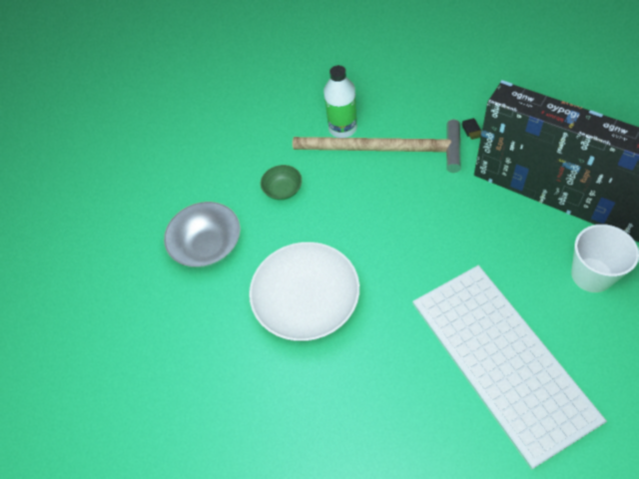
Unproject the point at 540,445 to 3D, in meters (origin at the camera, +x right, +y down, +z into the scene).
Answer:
(0.311, 0.290, 0.862)

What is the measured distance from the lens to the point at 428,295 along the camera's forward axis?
3.287 ft

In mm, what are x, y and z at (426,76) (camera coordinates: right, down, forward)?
(226, -343, 1289)

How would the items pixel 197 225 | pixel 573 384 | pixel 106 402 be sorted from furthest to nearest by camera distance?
pixel 197 225, pixel 106 402, pixel 573 384

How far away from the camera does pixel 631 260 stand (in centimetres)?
94.3

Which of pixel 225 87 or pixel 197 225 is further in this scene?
pixel 225 87

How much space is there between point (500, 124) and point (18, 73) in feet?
3.593

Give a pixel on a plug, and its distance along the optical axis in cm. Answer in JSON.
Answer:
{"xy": [471, 129], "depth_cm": 118.1}

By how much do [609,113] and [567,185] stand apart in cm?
27.2

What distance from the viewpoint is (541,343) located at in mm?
941

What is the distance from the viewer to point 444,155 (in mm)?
1172

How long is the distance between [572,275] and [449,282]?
20.1 centimetres

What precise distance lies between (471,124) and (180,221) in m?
0.585

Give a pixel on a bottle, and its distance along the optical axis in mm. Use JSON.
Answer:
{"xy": [340, 103], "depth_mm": 1140}

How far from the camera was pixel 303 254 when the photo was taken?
1.056 meters

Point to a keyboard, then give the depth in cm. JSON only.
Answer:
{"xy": [508, 366], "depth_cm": 92.3}

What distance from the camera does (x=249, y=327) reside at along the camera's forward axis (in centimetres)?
101.7

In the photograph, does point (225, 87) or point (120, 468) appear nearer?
point (120, 468)

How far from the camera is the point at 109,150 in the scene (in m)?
1.262

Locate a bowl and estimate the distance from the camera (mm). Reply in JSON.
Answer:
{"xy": [281, 182], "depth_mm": 1170}

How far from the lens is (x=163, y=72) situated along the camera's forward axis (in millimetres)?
1374
